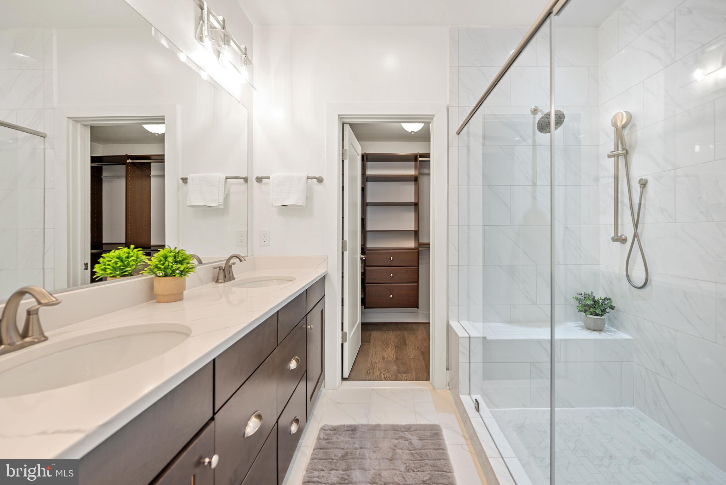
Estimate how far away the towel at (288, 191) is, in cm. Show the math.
Edges: (269, 189), (307, 189)
Real span ≈ 27.7 cm
Span in pixels = 307 - 269 = 38 px
Focal length ≈ 280 px
Distance from the camera = focal length × real span / span in pixels = 280 × 27.7 / 38 = 204.1 cm
